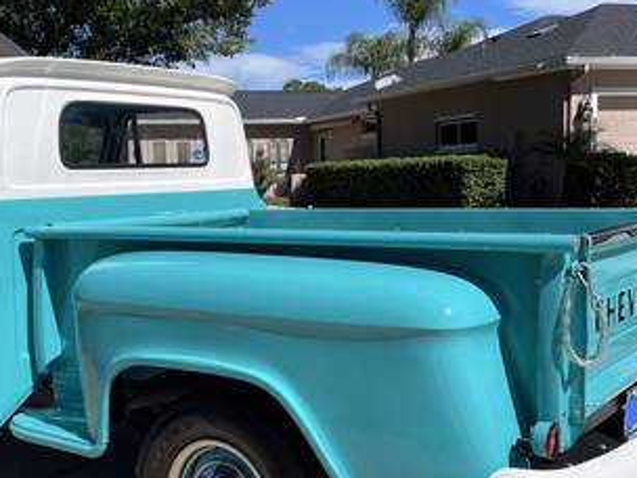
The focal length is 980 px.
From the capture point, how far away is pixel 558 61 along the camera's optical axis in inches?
741

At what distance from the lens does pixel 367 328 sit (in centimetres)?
294

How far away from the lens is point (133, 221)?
4.40 metres

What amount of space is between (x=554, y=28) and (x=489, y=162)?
661 centimetres

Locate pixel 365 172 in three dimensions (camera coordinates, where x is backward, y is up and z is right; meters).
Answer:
(-21.17, 1.41, 0.99)

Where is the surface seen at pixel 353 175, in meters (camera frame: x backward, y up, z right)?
(-21.59, 1.39, 0.74)

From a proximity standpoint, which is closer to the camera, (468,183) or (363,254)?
(363,254)

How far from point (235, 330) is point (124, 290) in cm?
50

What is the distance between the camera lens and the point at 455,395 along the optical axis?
2873mm

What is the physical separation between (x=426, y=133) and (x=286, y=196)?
318 inches

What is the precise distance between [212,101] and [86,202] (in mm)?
1312

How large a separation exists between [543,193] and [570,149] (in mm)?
1225

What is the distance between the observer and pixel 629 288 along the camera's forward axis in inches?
144

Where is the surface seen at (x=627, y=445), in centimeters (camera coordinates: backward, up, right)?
(-336, -69, 103)

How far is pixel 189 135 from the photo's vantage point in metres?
5.44

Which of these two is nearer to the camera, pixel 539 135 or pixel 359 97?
pixel 539 135

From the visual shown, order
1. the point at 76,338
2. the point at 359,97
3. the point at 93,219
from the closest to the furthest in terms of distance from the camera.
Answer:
the point at 76,338, the point at 93,219, the point at 359,97

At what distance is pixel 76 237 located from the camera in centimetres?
381

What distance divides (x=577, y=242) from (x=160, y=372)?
159cm

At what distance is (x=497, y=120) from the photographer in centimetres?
2152

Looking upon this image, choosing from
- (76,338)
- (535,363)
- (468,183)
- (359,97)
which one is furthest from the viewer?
(359,97)

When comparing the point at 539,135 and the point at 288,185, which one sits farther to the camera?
the point at 288,185

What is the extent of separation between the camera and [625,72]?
64.1 feet
